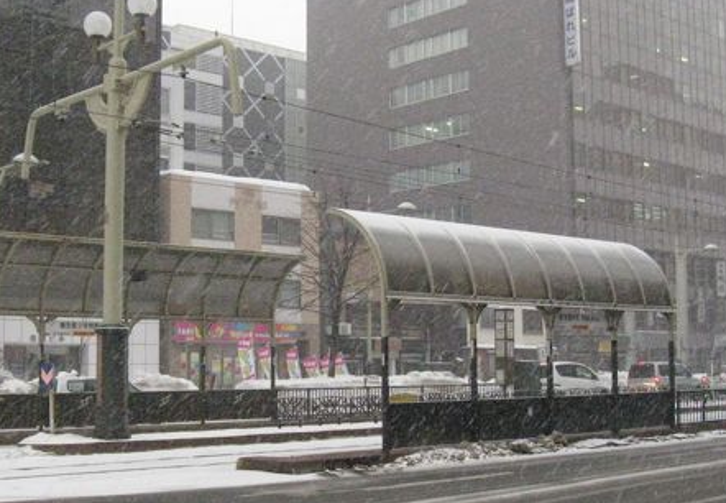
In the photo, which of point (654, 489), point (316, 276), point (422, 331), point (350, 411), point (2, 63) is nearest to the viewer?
point (654, 489)

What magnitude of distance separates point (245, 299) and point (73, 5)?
28.1 m

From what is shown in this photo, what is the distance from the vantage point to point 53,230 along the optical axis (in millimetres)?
47036

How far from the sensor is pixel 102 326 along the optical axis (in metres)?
20.2

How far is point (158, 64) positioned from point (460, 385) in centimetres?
1678

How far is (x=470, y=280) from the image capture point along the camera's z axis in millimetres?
20577

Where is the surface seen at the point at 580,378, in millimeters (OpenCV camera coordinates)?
(8339, 4892, 40535)

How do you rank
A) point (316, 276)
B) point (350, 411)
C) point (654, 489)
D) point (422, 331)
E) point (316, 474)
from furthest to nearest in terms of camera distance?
point (422, 331)
point (316, 276)
point (350, 411)
point (316, 474)
point (654, 489)

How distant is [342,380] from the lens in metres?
36.4

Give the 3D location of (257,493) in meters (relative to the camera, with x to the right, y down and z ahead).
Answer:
(-1.44, 3.30, 14.15)

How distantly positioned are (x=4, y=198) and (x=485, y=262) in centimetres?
3062

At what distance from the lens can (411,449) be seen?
19249 millimetres

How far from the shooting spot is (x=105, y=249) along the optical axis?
68.7 feet

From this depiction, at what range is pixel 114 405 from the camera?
796 inches

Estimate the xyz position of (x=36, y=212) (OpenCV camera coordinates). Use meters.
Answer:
(-14.76, -1.75, 46.77)

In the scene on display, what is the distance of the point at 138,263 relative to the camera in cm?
2484

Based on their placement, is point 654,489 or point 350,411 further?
point 350,411

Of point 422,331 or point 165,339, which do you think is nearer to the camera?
point 165,339

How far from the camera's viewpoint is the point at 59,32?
4888 cm

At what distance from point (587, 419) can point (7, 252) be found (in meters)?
13.3

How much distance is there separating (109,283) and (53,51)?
3108 centimetres

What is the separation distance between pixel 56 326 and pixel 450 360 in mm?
32936

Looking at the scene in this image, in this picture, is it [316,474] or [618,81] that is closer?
[316,474]
